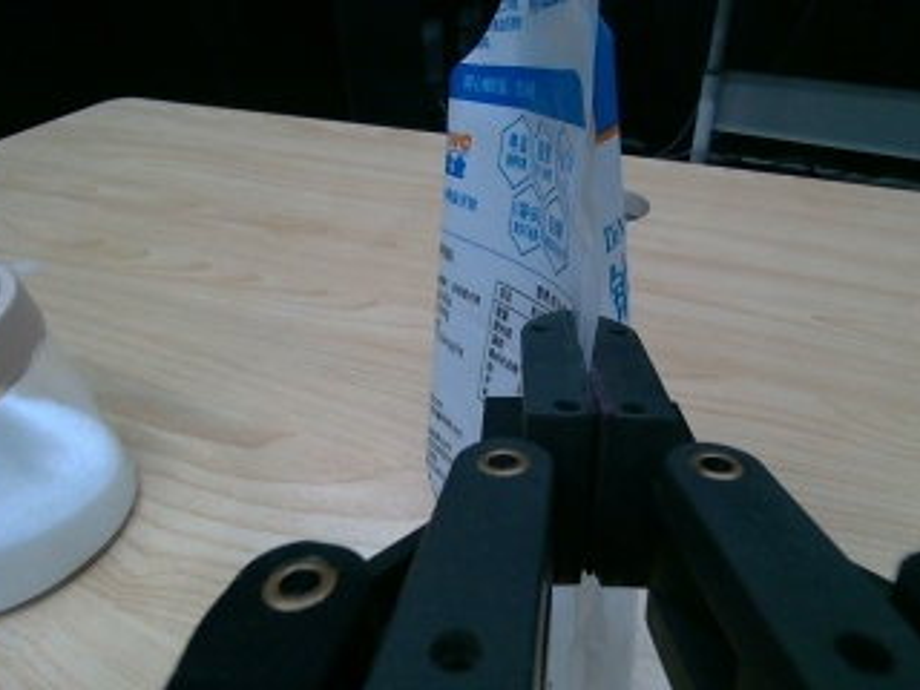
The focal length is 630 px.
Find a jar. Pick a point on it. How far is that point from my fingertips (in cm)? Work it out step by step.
Where the fingertips would meet: pixel (571, 381), depth ≈ 11.2 cm
Jar: pixel (27, 481), depth ≈ 19.0 cm
Forward = object depth − fingertip depth = 19.0 − 11.2 = 7.8 cm
Right of the fingertips ≈ -16.1 cm
Down from the fingertips ≈ 3.6 cm
Distance = √(forward² + right² + down²) = √(7.8² + (-16.1)² + 3.6²) = 18.2 cm
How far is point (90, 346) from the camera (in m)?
0.315
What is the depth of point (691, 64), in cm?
156.4
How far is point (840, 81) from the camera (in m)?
1.397
